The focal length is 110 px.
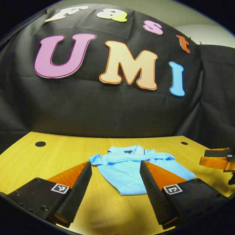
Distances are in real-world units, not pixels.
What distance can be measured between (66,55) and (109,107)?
391mm

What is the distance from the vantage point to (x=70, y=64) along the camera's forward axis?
401 mm

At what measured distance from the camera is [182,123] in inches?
27.81

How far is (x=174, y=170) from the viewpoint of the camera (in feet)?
0.977

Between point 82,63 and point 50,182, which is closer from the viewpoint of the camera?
point 50,182

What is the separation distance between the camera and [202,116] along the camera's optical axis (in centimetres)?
70.7

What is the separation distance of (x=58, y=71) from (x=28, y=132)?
1.400 feet

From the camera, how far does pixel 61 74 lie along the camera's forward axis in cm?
40.5

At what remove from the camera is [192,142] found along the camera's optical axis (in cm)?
62.5

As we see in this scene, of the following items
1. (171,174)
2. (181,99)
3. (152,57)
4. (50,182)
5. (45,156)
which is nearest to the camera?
(50,182)

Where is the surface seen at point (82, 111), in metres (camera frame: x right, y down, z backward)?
(-0.172, -0.036, -0.497)

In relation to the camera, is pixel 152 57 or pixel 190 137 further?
pixel 190 137

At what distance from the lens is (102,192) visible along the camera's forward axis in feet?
0.633

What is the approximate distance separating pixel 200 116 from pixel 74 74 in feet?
3.315

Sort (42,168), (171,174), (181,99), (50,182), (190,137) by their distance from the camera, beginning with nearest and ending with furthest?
(50,182) < (171,174) < (42,168) < (181,99) < (190,137)

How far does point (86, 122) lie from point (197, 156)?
65.4 centimetres

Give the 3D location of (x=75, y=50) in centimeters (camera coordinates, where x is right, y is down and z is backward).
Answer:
(-20.4, -37.5, -38.4)

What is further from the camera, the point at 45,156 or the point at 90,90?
the point at 90,90

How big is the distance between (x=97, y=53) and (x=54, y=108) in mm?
380

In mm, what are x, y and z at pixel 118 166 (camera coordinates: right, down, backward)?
(4, 193, -327)

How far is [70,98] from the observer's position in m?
0.460

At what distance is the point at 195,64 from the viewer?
582mm

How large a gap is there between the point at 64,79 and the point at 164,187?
0.537 metres
